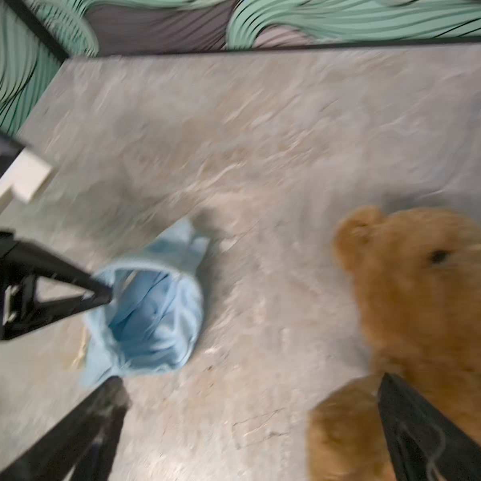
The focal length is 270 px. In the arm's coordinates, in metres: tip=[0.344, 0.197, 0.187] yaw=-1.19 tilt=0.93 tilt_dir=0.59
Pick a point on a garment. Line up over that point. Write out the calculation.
Garment: at (144, 328)
Where the gripper would land: (300, 377)
Error right in the image ≈ -0.165 m
Error up in the image ≈ 0.046 m
Image right, in the arm's axes = (cos(yaw), sin(yaw)) = (cos(-1.19), sin(-1.19)) = (0.372, -0.928)
Image up, in the arm's axes = (-sin(yaw), cos(yaw)) = (0.928, 0.372)
Move = error right * image right + error up * image up = -0.165 * (0.372, -0.928) + 0.046 * (0.928, 0.372) = (-0.019, 0.170) m
New position = tip + move = (0.344, 0.197) + (-0.019, 0.170) = (0.325, 0.367) m
Length of the move = sqrt((-0.019)^2 + 0.170^2) = 0.171 m
Lined up before the move (within 0.02 m)? 0.171 >= 0.02, so no
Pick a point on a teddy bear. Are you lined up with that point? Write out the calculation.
Teddy bear: at (452, 304)
Where the gripper would land: (300, 377)
Error right in the image ≈ 0.102 m
Error up in the image ≈ 0.038 m
Image right, in the arm's axes = (cos(yaw), sin(yaw)) = (cos(-1.19), sin(-1.19)) = (0.372, -0.928)
Image up, in the arm's axes = (-sin(yaw), cos(yaw)) = (0.928, 0.372)
Move = error right * image right + error up * image up = 0.102 * (0.372, -0.928) + 0.038 * (0.928, 0.372) = (0.073, -0.081) m
New position = tip + move = (0.344, 0.197) + (0.073, -0.081) = (0.417, 0.116) m
Length of the move = sqrt(0.073^2 + (-0.081)^2) = 0.109 m
Lined up (within 0.02 m)? 0.109 >= 0.02, so no
